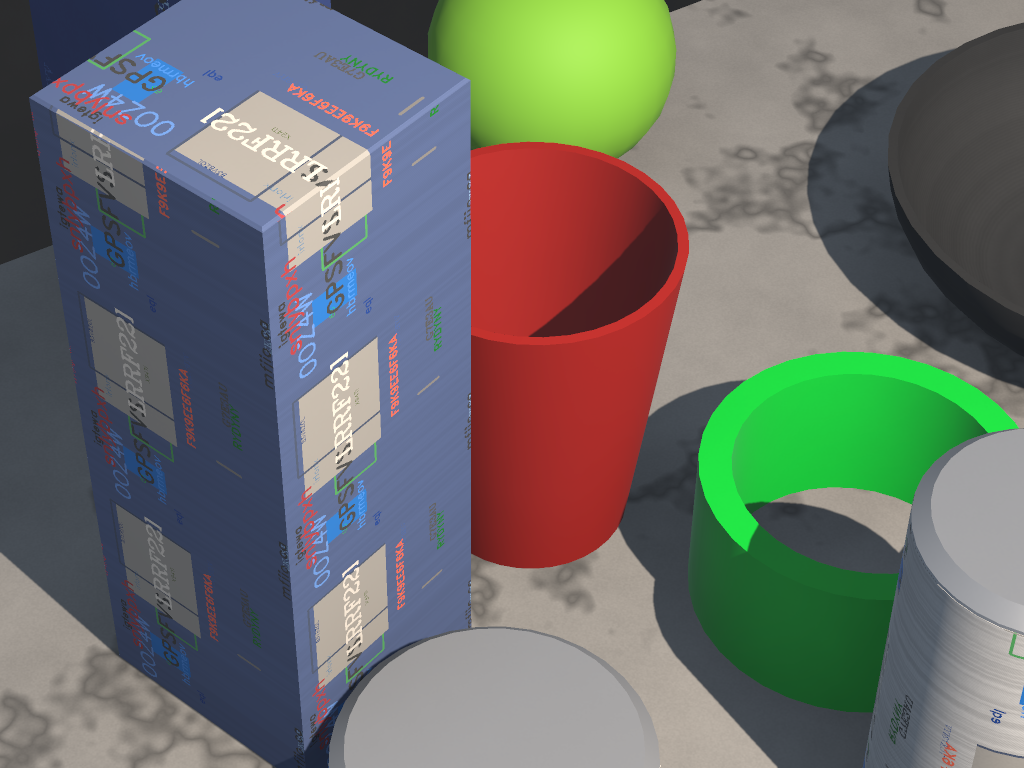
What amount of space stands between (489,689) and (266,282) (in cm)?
15.7

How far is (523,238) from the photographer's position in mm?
705

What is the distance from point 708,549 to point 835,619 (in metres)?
0.044

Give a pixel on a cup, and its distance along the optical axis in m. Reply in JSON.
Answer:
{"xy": [565, 392], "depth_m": 0.646}

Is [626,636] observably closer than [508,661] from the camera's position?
No

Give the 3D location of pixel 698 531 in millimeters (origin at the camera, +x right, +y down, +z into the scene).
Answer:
(52, 41, 680)

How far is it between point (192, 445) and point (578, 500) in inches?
5.55

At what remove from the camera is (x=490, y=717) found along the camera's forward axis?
62.7cm

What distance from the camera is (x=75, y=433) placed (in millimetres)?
747

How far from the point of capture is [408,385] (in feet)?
1.948

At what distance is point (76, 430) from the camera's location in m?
0.748

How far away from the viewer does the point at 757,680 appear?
2.233 ft

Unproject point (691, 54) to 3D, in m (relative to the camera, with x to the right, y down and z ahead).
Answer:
(0.065, -0.120, 0.887)

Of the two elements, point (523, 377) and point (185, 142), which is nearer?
point (185, 142)

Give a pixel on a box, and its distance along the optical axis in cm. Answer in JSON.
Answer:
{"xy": [268, 351], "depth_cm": 53.9}

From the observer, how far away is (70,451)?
741mm

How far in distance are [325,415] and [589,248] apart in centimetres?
15.6

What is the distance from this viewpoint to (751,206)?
0.827m

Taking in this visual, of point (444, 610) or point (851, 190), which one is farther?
point (851, 190)
